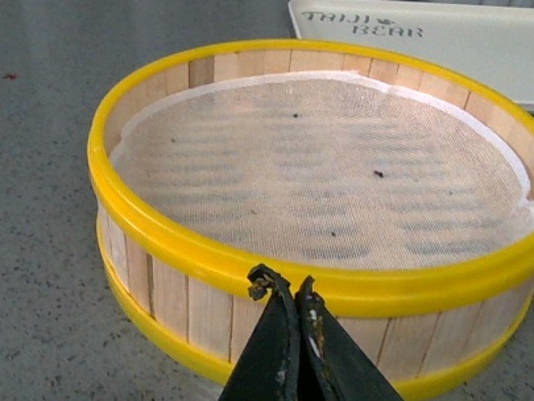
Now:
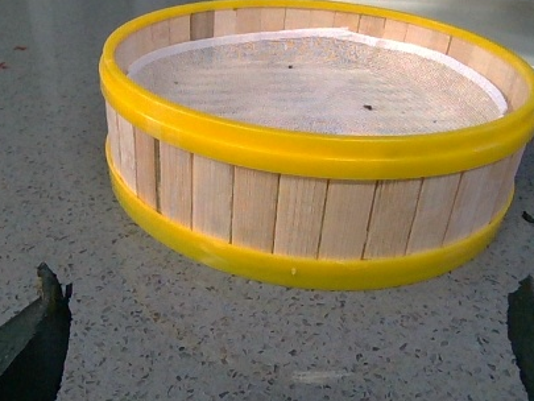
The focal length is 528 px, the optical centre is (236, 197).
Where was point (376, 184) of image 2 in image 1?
[389, 319]
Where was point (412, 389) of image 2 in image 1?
out of view
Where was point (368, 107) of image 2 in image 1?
[379, 173]
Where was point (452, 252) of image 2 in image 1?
[469, 367]
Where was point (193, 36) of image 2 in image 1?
[191, 83]
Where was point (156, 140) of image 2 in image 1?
[148, 254]
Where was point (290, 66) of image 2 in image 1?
[296, 114]
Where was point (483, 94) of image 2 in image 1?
[503, 162]
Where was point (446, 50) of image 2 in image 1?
[463, 105]
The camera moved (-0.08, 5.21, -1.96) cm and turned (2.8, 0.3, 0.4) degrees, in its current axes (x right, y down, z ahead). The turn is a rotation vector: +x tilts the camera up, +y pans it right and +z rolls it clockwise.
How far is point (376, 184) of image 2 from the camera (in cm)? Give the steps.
Match in image 1: (389, 319)
Lens distortion: small
With the camera's turn undone = (389, 319) rotated by (-2.8, -0.3, -0.4) degrees = (389, 345)
Parallax in y = 345 − 184 = 161 px
Pixels from centre = 345 − 197 = 148 px
Depth = (focal length × move down − pixels from centre × move ahead) ÷ parallax = (528 × 5.21 − 148 × (-1.96)) ÷ 161 = (2750.88 − (-290.08)) ÷ 161 = 3040.96 ÷ 161 = 18.9 cm
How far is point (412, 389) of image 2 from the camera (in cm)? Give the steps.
Match in image 1: out of view, so can't triangulate
Estimated depth ≈ 17.4 cm
